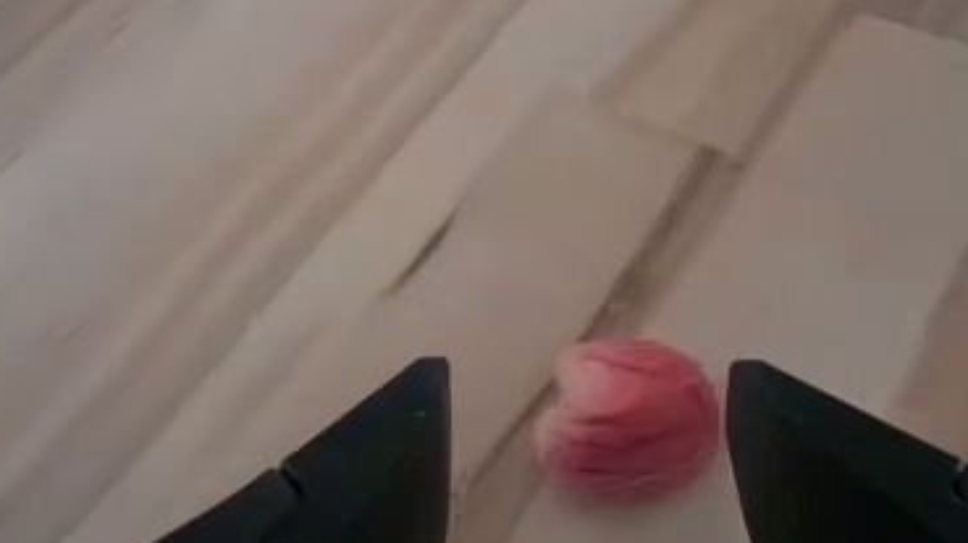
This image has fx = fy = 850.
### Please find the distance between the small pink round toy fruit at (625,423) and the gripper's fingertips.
2.6 centimeters

